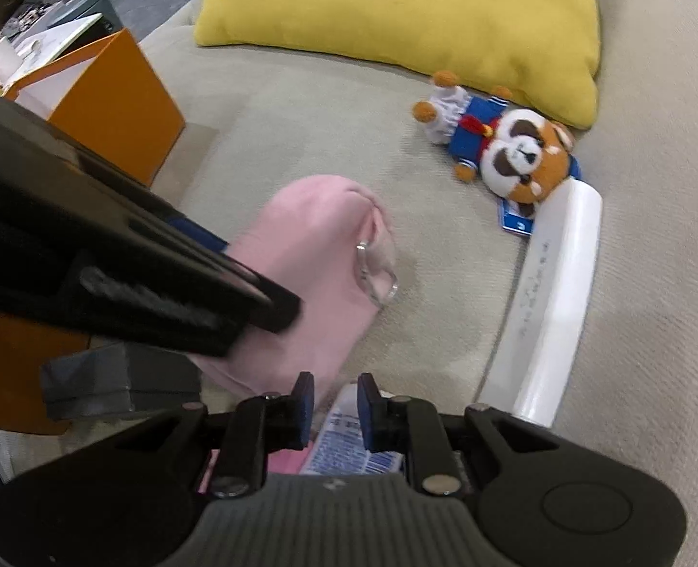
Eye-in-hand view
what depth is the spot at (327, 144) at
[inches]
11 in
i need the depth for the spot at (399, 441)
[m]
0.09 m
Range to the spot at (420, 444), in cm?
7 cm
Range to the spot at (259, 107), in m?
0.30 m
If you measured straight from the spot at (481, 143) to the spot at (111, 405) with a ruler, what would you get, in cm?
26 cm
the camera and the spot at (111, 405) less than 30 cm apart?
yes
